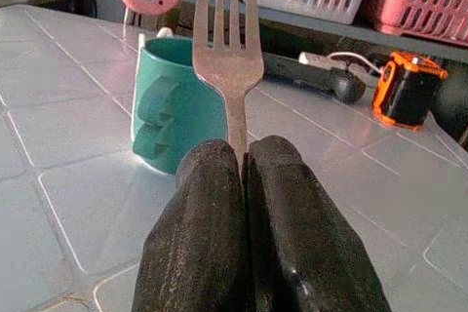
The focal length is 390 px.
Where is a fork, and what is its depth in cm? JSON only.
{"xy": [229, 67], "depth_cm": 12.7}
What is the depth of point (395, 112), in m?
0.531
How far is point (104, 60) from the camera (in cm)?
53.1
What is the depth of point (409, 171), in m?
0.419
